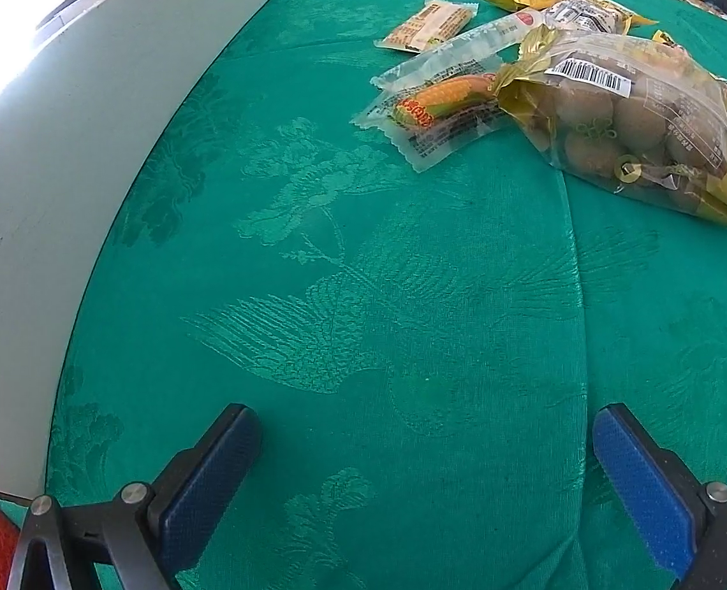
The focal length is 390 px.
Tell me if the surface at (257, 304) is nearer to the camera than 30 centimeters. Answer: Yes.
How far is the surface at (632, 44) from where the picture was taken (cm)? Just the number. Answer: 11
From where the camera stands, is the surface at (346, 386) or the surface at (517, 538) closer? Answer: surface at (517, 538)
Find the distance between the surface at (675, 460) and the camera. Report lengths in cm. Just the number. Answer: 6
